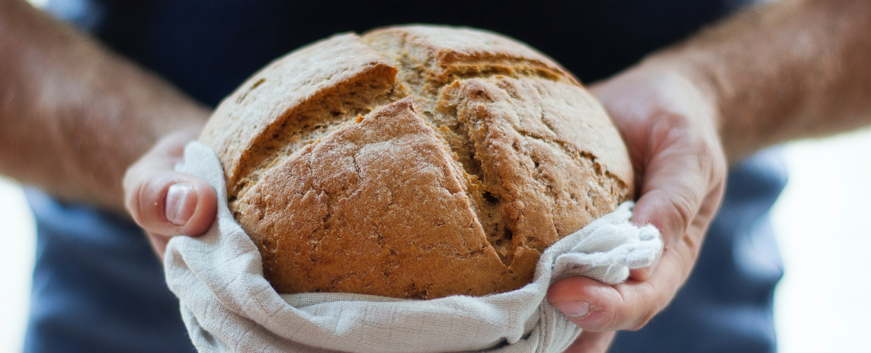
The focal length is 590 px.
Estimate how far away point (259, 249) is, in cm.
26.7
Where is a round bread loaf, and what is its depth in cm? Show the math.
Location: (413, 162)
Endpoints: (224, 169), (625, 155)
Apparent size = √((625 − 224)² + (169 − 155)²) = 401 px
Real size ≈ 18.5 cm
Depth = focal length × real size / apparent size = 590 × 18.5 / 401 = 27.2 cm
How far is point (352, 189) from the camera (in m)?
0.26
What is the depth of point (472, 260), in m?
0.26
